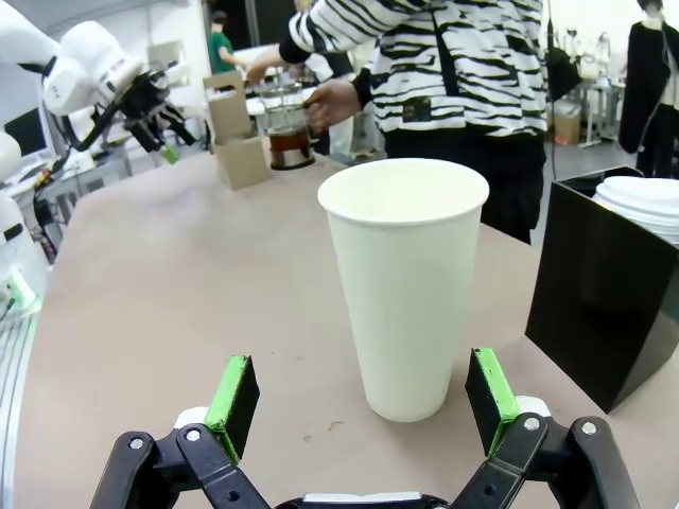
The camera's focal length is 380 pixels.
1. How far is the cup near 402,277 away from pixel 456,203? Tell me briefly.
About 0.064 metres, straight-line.
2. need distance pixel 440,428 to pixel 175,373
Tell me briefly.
About 0.231 metres.
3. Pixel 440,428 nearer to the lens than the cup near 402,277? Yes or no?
No.
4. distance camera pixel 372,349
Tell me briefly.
0.221 metres from the camera.
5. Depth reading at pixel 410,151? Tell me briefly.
About 0.610 metres.
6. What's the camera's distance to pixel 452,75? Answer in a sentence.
Pixel 452,75 sits about 0.514 metres away.
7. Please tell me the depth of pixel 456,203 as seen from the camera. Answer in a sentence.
Its depth is about 0.212 metres.
